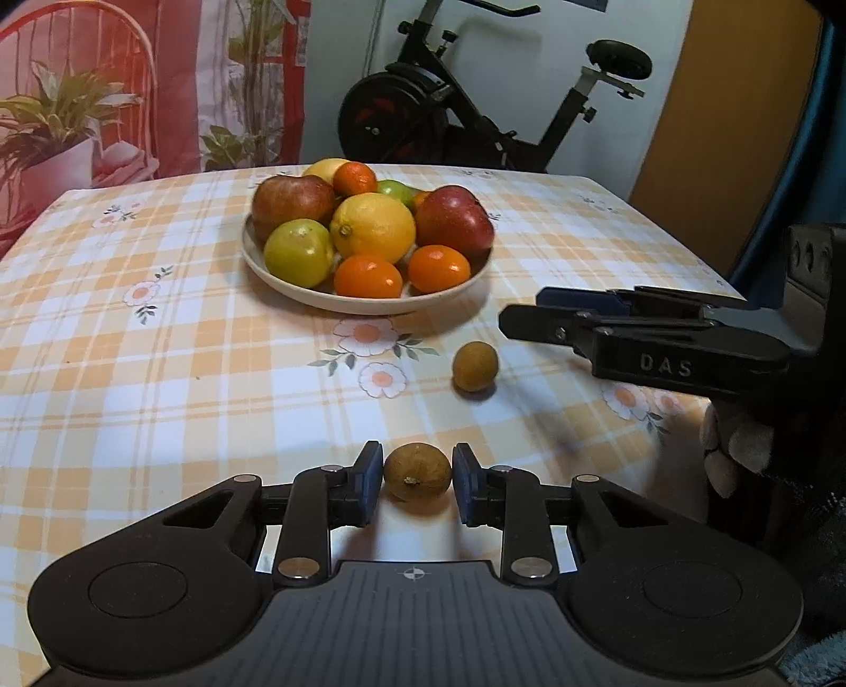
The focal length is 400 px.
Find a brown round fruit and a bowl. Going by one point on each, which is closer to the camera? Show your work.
Brown round fruit: at (418, 473), depth: about 14.2 cm
Bowl: at (318, 296), depth: about 22.5 cm
Compare the depths: 14.2 < 22.5
Closer: brown round fruit
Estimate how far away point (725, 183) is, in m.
0.615
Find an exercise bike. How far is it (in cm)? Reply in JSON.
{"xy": [392, 118], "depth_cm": 123.9}
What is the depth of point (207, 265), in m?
0.277
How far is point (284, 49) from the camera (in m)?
0.711
